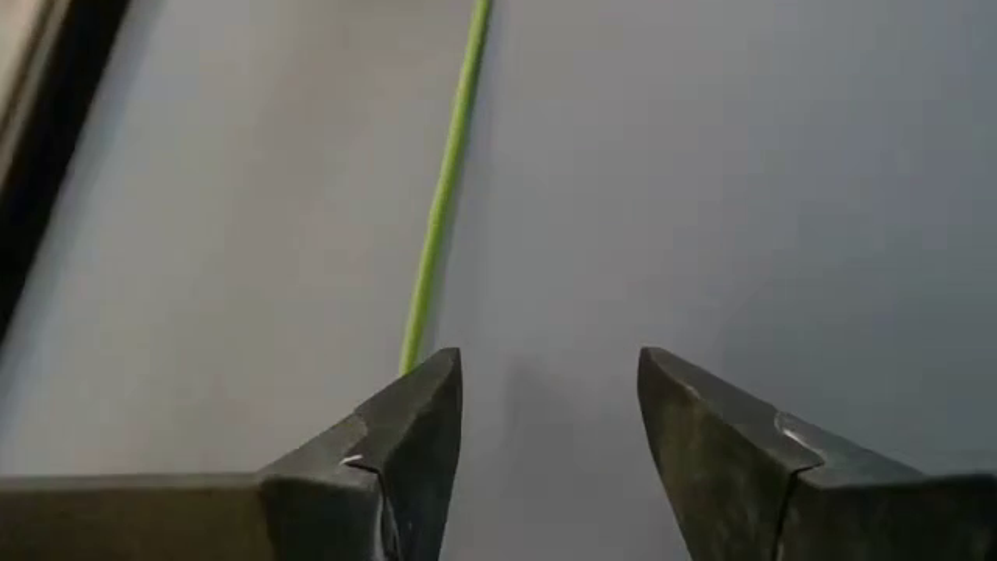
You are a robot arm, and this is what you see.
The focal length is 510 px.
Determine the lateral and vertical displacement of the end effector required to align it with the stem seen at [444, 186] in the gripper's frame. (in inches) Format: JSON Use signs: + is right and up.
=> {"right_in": -1.1, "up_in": 1.2}
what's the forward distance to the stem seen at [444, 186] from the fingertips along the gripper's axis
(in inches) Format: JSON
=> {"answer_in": 2.3}
